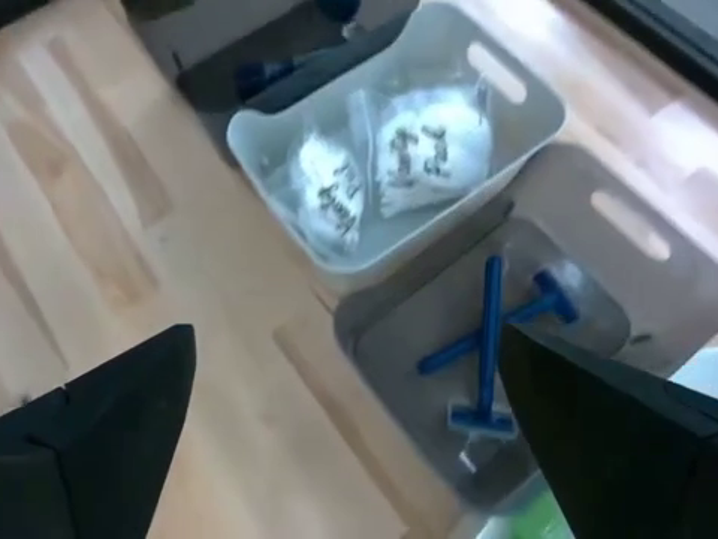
What's the as-the-crow-flies distance from pixel <317, 470> to pixel <183, 29>?
(A) 0.859 m
(B) 0.404 m
(C) 0.190 m
B
Please report the distance between the lens and pixel <652, 382>.
(A) 0.144 m
(B) 0.080 m
(C) 0.258 m
B
Checking: how far is pixel <196, 135> from my camera right now?
(A) 0.705 m
(B) 0.405 m
(C) 0.134 m
(D) 0.233 m
B
Camera distance of pixel <356, 180>?
(A) 0.332 m
(B) 0.196 m
A
Is distance camera to pixel <183, 29> smaller than 0.2 m?
(A) No
(B) Yes
A
How far from the camera would you say pixel <5, 337> is?
(A) 0.214 m
(B) 0.339 m
B
Range to pixel <445, 415>?
(A) 0.571 m
(B) 0.332 m
B
How far are pixel <652, 382> and pixel <356, 180> from each other?
(A) 0.449 m
(B) 1.262 m
(C) 0.268 m
(D) 0.753 m
C
